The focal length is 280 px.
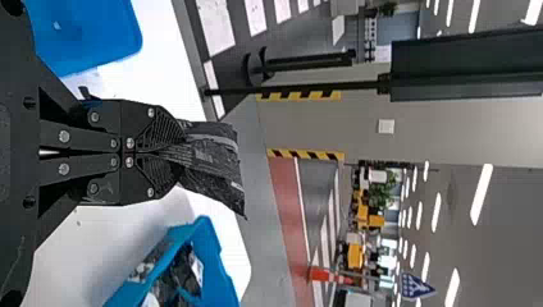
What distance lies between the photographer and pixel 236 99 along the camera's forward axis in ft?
7.55

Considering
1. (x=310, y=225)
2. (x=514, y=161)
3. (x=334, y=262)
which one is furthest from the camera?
(x=334, y=262)

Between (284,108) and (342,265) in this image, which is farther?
(342,265)

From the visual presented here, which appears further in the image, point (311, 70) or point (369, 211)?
point (369, 211)

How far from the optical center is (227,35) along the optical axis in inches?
83.90

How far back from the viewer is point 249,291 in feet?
8.98

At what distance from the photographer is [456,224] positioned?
5.46m

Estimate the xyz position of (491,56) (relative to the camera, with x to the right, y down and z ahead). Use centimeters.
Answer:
(104.6, -45.7, 130.9)

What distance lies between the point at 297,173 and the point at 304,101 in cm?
175.4

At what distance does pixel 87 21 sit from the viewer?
357 millimetres

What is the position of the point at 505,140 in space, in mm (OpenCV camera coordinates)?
(1774, -94, 2086)

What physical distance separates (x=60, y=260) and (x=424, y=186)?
900.0cm

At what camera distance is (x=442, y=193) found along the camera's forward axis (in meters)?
6.46

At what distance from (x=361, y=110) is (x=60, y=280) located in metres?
2.31

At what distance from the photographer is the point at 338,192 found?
767.2 centimetres

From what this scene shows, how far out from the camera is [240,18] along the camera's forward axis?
2.31 m

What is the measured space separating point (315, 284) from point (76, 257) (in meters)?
5.85

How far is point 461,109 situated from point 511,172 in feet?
7.25

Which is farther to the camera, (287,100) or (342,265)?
(342,265)

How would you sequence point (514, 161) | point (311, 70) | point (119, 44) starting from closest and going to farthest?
point (119, 44) < point (514, 161) < point (311, 70)

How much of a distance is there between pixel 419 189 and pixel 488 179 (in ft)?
15.65

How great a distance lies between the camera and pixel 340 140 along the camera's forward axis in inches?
100.98

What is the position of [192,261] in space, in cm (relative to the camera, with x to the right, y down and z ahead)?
(-15.0, 20.8, 52.4)
